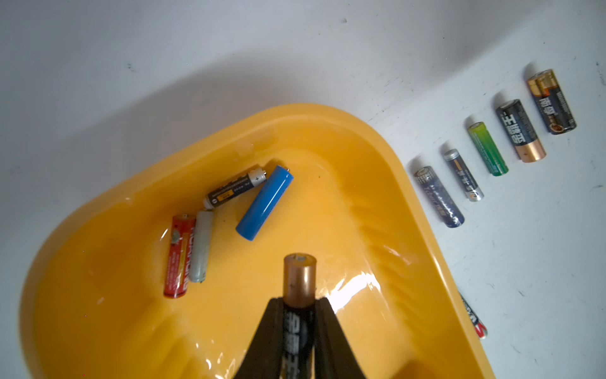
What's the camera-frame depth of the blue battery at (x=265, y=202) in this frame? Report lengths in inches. ~5 inches
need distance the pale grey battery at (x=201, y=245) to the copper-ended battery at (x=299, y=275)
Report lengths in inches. ~3 inches
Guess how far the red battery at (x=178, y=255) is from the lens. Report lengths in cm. ~13 centimetres
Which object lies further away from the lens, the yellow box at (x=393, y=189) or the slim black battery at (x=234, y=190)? the slim black battery
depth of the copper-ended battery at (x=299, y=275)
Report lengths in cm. ~8 centimetres
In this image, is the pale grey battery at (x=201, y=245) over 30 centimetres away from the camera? no
